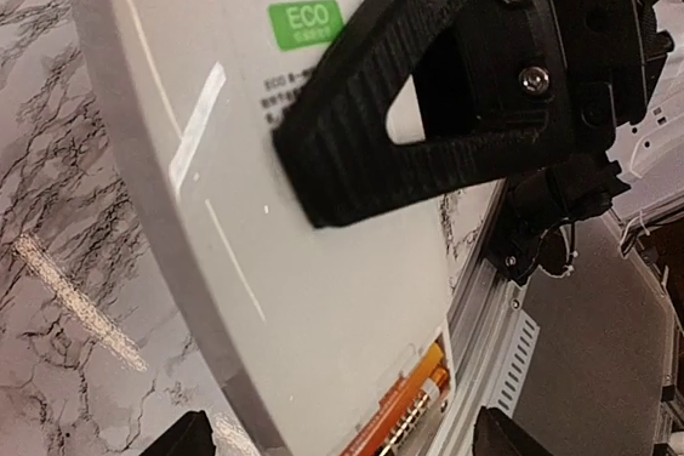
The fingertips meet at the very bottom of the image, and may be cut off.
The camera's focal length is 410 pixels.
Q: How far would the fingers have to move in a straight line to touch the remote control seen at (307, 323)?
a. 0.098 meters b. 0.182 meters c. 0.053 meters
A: c
